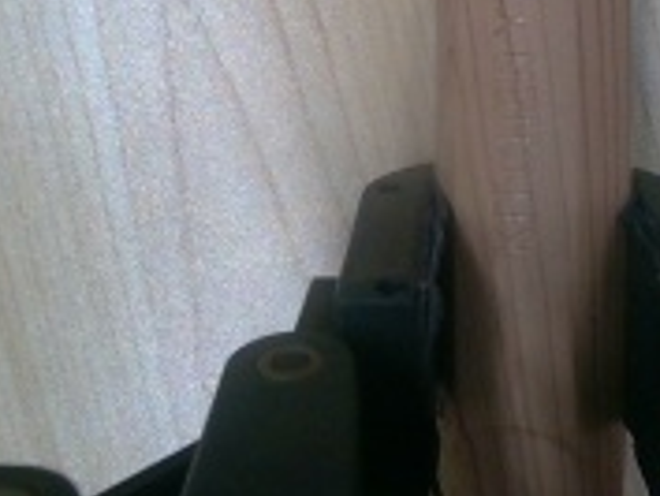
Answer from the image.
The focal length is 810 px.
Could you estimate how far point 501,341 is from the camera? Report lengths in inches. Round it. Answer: approximately 3 inches
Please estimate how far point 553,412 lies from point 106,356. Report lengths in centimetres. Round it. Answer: approximately 6 centimetres
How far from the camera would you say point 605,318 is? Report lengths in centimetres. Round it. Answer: approximately 8 centimetres
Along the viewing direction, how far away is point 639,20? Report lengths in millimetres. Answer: approximately 104 millimetres
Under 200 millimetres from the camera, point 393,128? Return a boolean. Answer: true
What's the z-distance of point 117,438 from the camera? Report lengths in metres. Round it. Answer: approximately 0.12 metres
